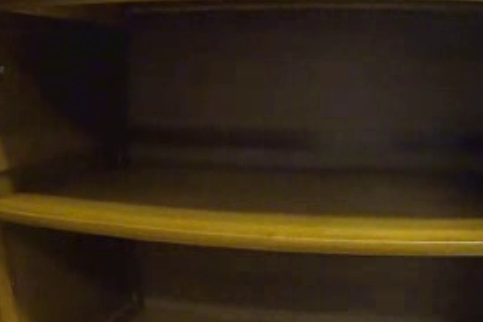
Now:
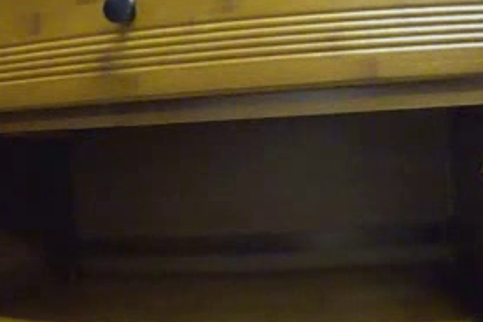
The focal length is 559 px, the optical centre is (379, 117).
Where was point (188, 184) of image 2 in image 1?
[245, 82]
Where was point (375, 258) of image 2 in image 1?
[419, 165]
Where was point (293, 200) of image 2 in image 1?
[346, 103]
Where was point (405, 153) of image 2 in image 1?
[458, 66]
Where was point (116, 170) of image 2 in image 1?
[175, 66]
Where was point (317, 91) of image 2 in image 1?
out of view
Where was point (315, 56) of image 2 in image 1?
out of view
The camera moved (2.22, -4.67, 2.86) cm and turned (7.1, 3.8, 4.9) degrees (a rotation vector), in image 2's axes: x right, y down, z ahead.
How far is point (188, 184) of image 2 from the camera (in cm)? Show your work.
In image 1: (245, 82)
Lens distortion: too large to triangulate
Estimated depth ~ 73.6 cm
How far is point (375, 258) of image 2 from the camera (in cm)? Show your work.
In image 1: (419, 165)
Lens distortion: too large to triangulate
Estimated depth ~ 74.3 cm
